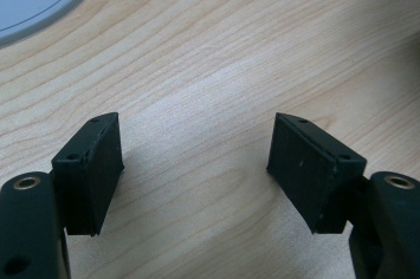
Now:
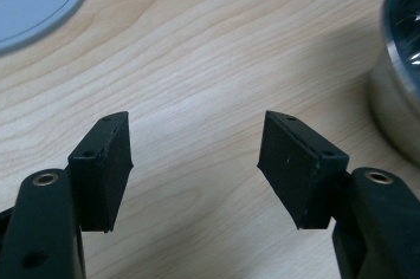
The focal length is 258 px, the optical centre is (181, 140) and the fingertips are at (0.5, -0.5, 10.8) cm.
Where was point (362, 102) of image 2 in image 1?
out of view
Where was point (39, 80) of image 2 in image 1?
[55, 64]
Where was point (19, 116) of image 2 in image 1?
[37, 101]
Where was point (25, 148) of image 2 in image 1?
[45, 134]
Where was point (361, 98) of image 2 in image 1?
out of view
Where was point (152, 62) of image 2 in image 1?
[176, 35]
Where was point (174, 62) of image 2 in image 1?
[200, 34]
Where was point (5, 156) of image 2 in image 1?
[23, 144]
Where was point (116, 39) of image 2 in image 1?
[135, 15]
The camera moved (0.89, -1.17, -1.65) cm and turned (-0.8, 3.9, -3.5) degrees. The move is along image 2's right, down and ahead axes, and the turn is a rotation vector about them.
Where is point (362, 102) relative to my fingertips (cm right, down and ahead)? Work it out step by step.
Match in image 1: out of view, so can't triangulate
Depth ≈ 15.6 cm
Right of the camera ≈ 11.1 cm
Down from the camera ≈ -2.4 cm
From the fingertips = (right, down, depth) - fingertips = (11.1, -2.4, 15.6) - (0.5, -0.5, 10.8) = (10.6, -1.9, 4.8) cm
Between the fingers? no
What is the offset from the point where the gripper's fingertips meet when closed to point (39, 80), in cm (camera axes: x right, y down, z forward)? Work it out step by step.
Match in image 1: (55, 64)
Lens distortion: small
With the camera's turn undone = (55, 64) rotated by (0.8, -3.9, 3.5) degrees = (37, 49)
Shift in y = 49 - 80 = -31 px
Pixels from centre = 49 - 140 = -91 px
Depth = (focal length × move down - pixels from centre × move ahead) / shift = (258 × (-1.17) - (-91) × (-1.65)) / (-31) = (-301.86 - 150.15) / (-31) = -452.01 / (-31) = 14.6 cm
Right of the camera = (x - centre x) × depth / focal length = (39 - 181) × 14.6 / 258 = -8.0 cm
Down from the camera = (y - centre y) × depth / focal length = (80 - 140) × 14.6 / 258 = -3.4 cm
From the fingertips = (right, down, depth) - fingertips = (-8.0, -3.4, 14.6) - (0.5, -0.5, 10.8) = (-8.5, -2.9, 3.8) cm
Between the fingers? no
